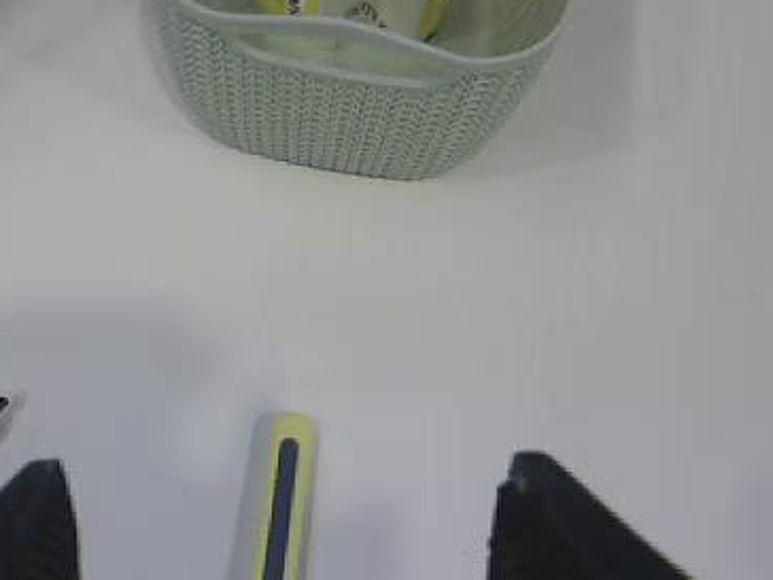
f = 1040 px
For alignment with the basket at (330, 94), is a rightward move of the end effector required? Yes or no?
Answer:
Yes
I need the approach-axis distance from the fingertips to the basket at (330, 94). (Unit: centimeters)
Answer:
Approximately 25.5 centimeters.
